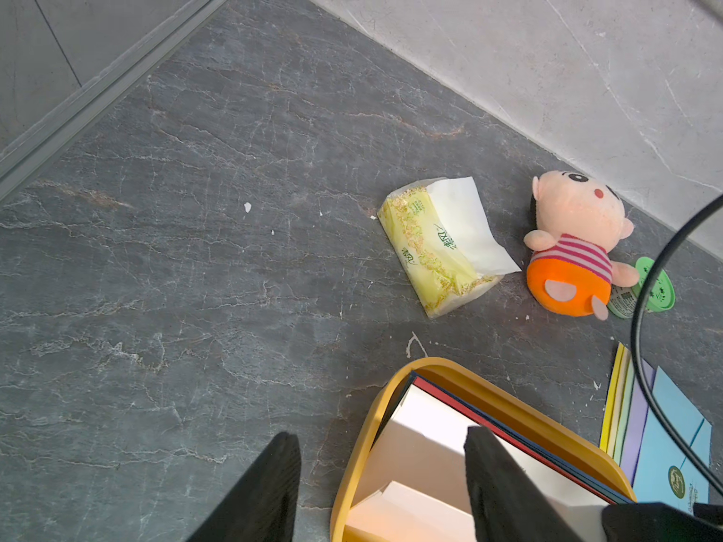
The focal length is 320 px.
Input: If the image is turned a quarter turn counterclockwise, does the plush doll end up lower or higher than the yellow tissue pack?
Output: higher
Input: Would it be false to say the plush doll is to the left of the yellow tissue pack from the camera's view?
Output: yes
